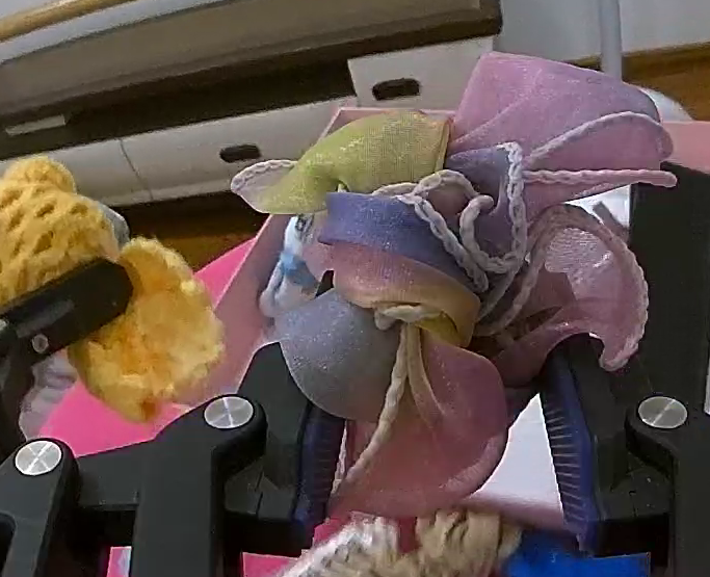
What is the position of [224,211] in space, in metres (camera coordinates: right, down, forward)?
(-0.327, -0.182, 1.571)

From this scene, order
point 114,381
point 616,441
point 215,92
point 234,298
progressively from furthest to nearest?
point 215,92 > point 234,298 > point 114,381 > point 616,441

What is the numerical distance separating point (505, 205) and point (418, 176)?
1.3 cm

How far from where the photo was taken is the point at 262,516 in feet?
0.25

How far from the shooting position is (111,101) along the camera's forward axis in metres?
1.32

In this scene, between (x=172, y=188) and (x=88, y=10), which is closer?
(x=88, y=10)

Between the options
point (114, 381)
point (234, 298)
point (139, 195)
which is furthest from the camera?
point (139, 195)

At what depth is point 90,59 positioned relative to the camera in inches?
55.91

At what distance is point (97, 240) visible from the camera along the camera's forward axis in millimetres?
166

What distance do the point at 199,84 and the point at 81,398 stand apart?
3.310ft

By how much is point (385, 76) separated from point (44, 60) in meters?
0.99

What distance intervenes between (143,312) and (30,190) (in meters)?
0.05

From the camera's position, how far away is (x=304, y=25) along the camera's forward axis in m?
1.23

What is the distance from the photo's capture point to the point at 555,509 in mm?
234

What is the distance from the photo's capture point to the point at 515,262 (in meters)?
0.09

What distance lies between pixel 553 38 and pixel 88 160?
1153 mm

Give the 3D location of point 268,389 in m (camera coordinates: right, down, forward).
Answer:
(-0.013, 0.015, 0.093)

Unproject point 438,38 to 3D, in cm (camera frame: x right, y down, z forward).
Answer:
(14.9, -45.3, 110.1)

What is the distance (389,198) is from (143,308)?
101 mm

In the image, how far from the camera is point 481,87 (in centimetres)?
10.0

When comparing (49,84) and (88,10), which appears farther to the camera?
(49,84)

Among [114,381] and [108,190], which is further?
[108,190]

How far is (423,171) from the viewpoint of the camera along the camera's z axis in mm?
91
